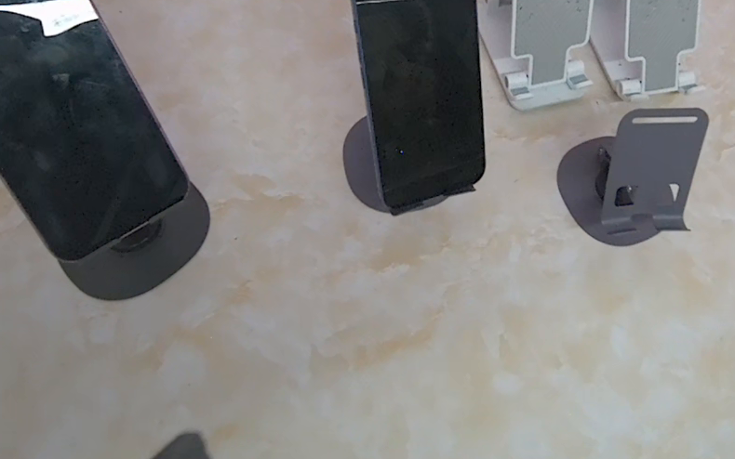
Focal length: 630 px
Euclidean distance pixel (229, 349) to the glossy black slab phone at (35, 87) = 16.5 cm
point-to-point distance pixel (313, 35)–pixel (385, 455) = 29.7 cm
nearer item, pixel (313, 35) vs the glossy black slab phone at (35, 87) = the glossy black slab phone at (35, 87)
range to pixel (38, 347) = 40.6 cm
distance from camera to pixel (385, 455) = 36.9 cm
